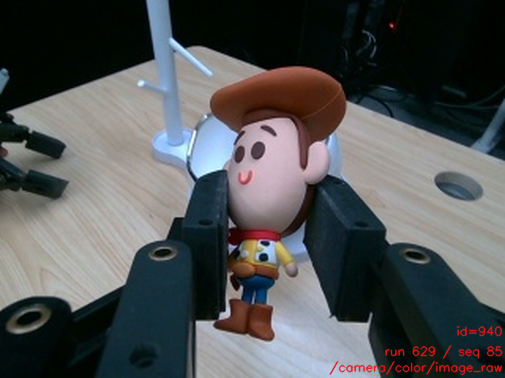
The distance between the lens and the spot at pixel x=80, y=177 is three hundred ninety-four millimetres.
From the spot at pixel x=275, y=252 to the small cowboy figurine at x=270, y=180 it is nineteen millimetres.
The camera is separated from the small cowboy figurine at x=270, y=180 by ninety-one millimetres.
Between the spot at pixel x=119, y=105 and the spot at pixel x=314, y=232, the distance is four hundred ninety-four millimetres.
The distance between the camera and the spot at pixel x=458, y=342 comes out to forty-eight millimetres.
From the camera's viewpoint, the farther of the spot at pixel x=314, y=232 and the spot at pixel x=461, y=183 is the spot at pixel x=461, y=183.
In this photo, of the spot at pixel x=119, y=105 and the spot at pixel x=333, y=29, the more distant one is the spot at pixel x=333, y=29.
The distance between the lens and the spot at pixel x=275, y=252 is ninety-one millimetres.
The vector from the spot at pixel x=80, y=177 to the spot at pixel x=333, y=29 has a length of one thousand three hundred forty-five millimetres.
